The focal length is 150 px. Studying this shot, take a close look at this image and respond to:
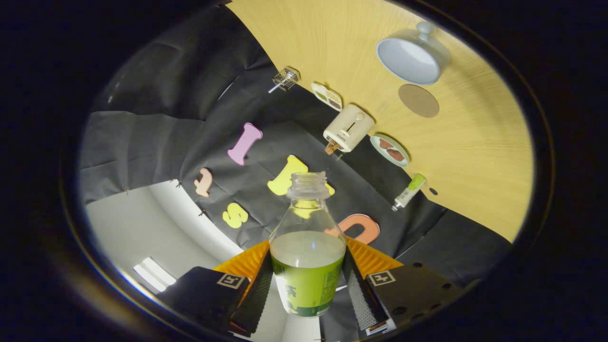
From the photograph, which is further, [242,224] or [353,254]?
[242,224]

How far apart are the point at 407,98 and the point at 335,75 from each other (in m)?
0.27

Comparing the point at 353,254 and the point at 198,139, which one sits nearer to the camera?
the point at 353,254

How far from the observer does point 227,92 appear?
0.86 m

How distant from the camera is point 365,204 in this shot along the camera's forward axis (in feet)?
2.71

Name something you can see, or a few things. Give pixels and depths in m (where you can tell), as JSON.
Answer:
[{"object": "green tube", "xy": [408, 191], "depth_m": 0.550}, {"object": "toaster", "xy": [348, 128]}, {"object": "round brown coaster", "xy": [418, 100], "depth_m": 0.258}, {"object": "wooden table", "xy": [475, 156]}, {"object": "pale cup", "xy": [410, 59]}, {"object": "bottle", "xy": [308, 247], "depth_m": 0.091}]

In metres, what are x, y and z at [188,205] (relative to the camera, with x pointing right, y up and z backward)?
(-1.234, -0.376, -1.175)

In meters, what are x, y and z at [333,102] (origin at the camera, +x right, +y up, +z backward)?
(0.113, 0.373, -0.617)

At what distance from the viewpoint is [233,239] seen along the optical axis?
112.5 cm

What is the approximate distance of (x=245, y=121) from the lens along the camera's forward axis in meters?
0.89

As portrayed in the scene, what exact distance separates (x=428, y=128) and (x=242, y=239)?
4.713 ft

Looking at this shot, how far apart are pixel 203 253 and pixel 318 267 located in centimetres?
182.2

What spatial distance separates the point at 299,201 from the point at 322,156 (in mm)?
749

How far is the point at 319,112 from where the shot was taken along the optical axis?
793 mm

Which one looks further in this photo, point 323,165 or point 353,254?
point 323,165

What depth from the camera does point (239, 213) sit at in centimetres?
104.7

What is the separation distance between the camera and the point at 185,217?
3.901ft

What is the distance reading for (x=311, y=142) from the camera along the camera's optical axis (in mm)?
837
